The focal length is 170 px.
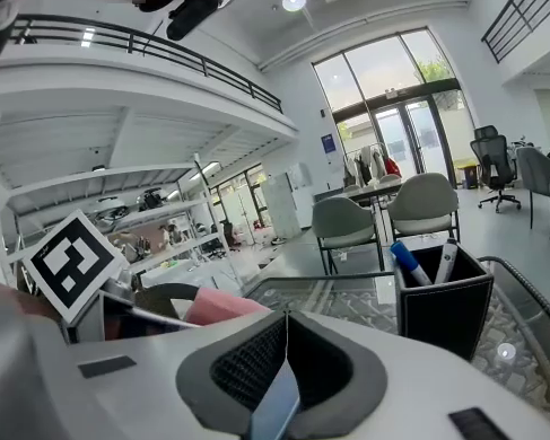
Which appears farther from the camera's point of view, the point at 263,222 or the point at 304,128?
the point at 263,222

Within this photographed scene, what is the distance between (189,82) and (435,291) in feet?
9.24

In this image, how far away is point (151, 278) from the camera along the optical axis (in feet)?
6.84

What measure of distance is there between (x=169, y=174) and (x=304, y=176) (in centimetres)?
345.7

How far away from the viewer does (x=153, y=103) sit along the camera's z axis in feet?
5.17

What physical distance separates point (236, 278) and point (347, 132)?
442.3cm

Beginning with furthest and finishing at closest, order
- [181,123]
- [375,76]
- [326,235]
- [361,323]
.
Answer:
[375,76], [181,123], [326,235], [361,323]

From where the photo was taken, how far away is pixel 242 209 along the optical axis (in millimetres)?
5806

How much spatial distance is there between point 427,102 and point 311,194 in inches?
156.80

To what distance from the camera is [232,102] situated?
8.202ft

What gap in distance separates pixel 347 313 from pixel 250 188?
563.9 centimetres

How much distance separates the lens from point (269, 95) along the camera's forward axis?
420.3 centimetres

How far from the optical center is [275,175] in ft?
17.21

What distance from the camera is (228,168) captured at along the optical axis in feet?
19.64

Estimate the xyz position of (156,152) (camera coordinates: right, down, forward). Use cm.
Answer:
(-255.7, -144.7, 320.4)

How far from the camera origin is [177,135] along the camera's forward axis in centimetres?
296.6

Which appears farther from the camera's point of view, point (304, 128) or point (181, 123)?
point (304, 128)

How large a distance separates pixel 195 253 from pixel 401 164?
194.47 inches

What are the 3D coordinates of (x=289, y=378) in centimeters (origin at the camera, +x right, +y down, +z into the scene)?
(1.5, 19.9, 16.7)

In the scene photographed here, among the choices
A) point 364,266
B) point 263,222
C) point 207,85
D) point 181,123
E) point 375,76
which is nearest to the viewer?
point 364,266

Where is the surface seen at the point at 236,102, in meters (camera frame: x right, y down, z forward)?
(-0.678, -2.008, 2.592)

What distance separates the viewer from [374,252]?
1.82 m
